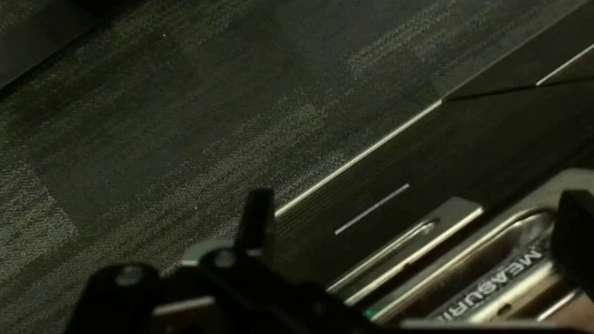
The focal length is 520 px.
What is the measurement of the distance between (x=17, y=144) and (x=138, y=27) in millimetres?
326

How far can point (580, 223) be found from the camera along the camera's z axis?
14.3cm

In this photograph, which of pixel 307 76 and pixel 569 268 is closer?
pixel 569 268

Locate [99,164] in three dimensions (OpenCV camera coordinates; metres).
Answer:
(-0.388, -0.003, 1.043)

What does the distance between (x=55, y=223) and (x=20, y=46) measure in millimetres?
344

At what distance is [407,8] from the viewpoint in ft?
3.514

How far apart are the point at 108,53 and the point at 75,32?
0.065 m

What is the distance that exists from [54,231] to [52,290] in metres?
0.118

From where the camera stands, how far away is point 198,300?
11.0 cm

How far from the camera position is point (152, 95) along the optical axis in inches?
41.08

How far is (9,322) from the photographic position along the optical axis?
104.2 centimetres

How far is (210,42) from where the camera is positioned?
1.046 meters

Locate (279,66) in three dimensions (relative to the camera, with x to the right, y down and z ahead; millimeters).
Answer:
(-34, -204, 1057)

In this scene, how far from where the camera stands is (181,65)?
41.12 inches

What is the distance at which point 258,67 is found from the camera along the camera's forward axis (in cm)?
105.5

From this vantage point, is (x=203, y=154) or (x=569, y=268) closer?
(x=569, y=268)

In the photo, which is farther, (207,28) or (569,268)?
(207,28)

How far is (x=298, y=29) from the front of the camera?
1.057 meters

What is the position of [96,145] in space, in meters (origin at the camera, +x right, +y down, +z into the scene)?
(-0.394, -0.041, 1.041)

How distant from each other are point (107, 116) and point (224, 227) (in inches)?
12.50

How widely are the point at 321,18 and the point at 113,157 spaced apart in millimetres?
502
